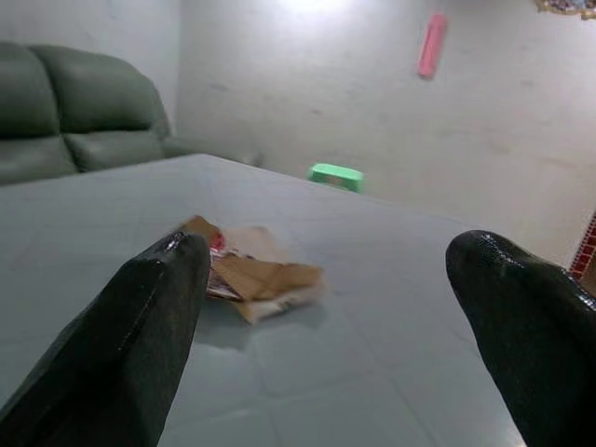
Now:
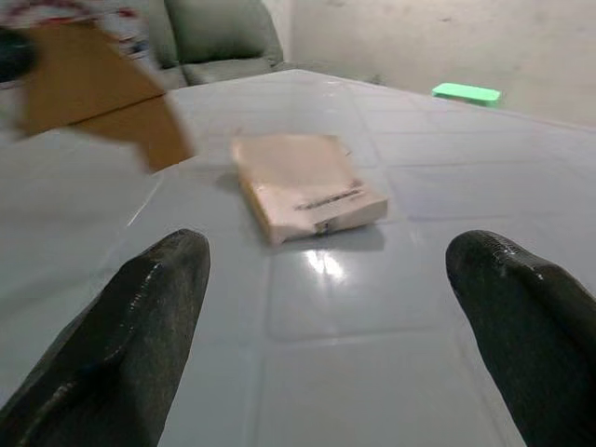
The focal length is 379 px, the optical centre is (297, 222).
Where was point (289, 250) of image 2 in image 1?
[262, 325]
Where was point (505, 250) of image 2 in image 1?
on the gripper
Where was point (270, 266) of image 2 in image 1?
[253, 339]
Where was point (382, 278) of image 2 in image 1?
[334, 340]
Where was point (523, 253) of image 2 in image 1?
on the gripper
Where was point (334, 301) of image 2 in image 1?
[308, 360]
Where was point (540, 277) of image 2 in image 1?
on the gripper
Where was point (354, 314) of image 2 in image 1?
[324, 368]
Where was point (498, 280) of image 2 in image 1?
on the gripper
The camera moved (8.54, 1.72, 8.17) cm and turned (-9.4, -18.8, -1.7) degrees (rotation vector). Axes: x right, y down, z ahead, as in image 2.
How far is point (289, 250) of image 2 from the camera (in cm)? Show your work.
In image 1: (262, 325)
Lens distortion: small
With the camera's turn undone = (262, 325) rotated by (9.4, 18.8, 1.7) degrees = (385, 262)
Parallax in x = 385 − 289 = 96 px
Pixels from centre = 385 − 297 = 88 px
Depth = (focal length × move right − pixels from centre × move ahead) / parallax = (379 × 8.54 − 88 × 8.17) / 96 = (3236.66 − 718.96) / 96 = 2517.7 / 96 = 26.2 cm
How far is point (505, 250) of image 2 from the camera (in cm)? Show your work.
In image 1: it moves with the camera, so can't triangulate
Estimated depth ≈ 8.2 cm
